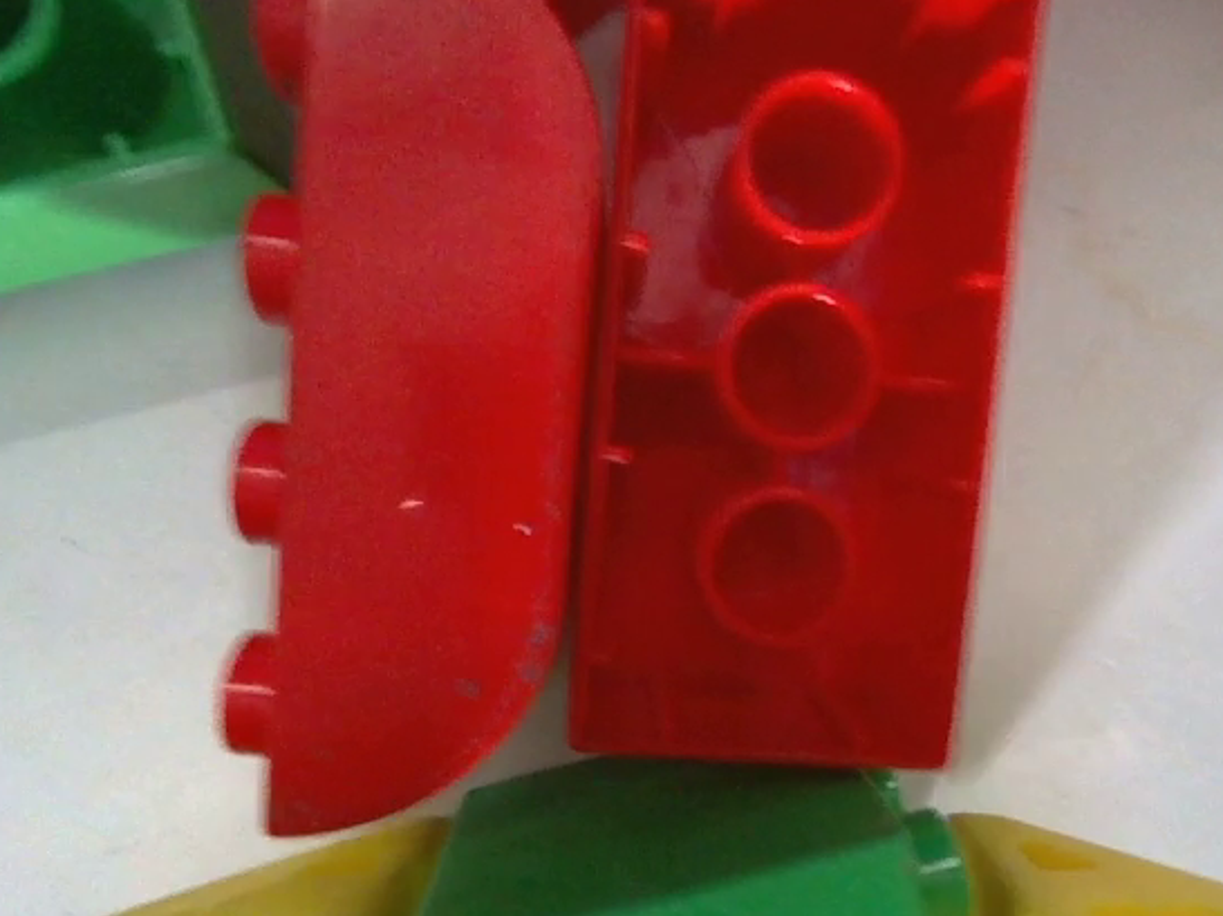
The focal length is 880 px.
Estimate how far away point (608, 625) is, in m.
0.070
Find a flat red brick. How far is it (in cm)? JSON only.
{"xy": [809, 404], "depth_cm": 7.0}
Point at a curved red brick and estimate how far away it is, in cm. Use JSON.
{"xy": [415, 449], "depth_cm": 5.8}
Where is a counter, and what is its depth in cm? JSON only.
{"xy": [1221, 449], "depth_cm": 9.5}
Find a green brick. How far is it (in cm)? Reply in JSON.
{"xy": [650, 885], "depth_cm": 6.5}
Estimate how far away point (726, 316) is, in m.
0.070
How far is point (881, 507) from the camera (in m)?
0.072
